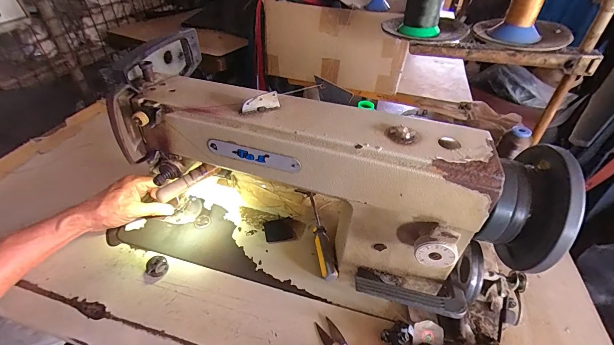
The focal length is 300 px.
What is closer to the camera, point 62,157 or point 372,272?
point 372,272

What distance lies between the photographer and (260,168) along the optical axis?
0.33 m

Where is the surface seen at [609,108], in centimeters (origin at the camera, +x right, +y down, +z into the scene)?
(57.3, -12.0, 56.6)

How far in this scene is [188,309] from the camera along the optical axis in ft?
1.23

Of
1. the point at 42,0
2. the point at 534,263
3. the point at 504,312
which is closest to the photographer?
the point at 534,263

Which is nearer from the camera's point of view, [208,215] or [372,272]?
[372,272]

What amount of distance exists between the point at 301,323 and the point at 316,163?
0.674 feet

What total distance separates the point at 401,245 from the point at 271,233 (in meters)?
0.21

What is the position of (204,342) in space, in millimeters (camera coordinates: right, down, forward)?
(-119, 197, 346)

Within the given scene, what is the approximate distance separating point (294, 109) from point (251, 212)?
22.7 centimetres

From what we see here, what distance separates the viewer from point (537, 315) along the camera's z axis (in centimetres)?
38.6

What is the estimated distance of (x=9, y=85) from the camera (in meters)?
0.96

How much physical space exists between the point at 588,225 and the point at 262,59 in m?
0.96

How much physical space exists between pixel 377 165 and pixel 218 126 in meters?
0.17

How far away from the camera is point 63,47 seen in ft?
3.63

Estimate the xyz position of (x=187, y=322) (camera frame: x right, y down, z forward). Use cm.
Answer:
(-14.5, 18.2, 36.2)

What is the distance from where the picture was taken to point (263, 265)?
1.407 feet

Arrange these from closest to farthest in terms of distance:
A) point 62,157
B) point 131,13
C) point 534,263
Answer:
point 534,263 < point 62,157 < point 131,13

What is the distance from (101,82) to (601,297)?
182.1 cm

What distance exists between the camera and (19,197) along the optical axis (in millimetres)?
544

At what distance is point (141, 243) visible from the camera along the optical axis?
447mm

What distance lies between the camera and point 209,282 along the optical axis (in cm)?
40.4

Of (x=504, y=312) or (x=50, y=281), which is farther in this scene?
(x=50, y=281)
